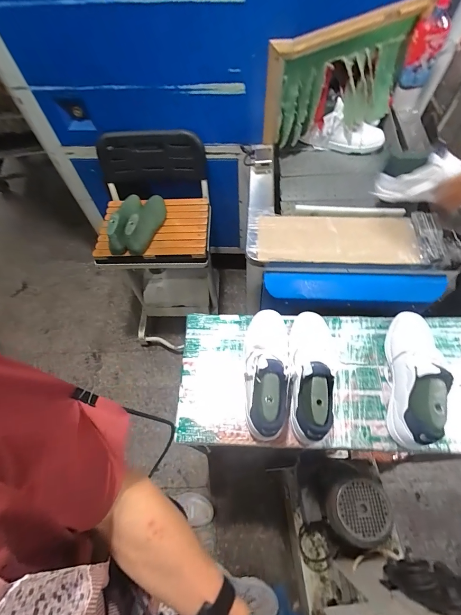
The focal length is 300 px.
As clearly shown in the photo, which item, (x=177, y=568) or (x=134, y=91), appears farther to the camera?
(x=134, y=91)

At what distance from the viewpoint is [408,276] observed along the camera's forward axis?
0.821 metres

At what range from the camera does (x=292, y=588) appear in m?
1.089

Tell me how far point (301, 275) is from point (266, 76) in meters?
0.598

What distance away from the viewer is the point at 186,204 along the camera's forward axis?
3.681 ft

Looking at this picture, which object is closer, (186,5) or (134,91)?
(186,5)

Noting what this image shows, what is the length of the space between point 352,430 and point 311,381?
18.8cm

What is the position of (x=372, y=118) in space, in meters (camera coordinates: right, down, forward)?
(0.498, -0.661, 1.045)

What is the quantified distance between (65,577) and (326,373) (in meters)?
0.479

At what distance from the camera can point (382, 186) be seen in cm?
84.0

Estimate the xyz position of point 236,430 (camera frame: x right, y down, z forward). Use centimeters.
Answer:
(1.2, 27.6, 67.0)

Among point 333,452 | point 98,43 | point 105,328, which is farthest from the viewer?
point 105,328

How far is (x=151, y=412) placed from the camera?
138.4 centimetres

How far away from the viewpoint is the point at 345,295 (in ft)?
2.745

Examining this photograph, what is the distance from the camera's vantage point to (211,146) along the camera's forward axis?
3.480ft

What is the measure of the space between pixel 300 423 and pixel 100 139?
3.642ft

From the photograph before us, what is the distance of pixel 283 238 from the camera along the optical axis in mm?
838

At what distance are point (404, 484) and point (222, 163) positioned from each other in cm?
148.2

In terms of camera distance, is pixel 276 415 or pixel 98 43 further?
pixel 98 43

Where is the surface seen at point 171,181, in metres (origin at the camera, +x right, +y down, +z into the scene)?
(-0.226, -0.480, 1.140)

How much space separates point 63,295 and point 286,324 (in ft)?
4.772

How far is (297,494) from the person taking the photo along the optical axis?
96.3cm

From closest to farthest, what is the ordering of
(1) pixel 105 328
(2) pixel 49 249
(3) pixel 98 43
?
(3) pixel 98 43 → (1) pixel 105 328 → (2) pixel 49 249
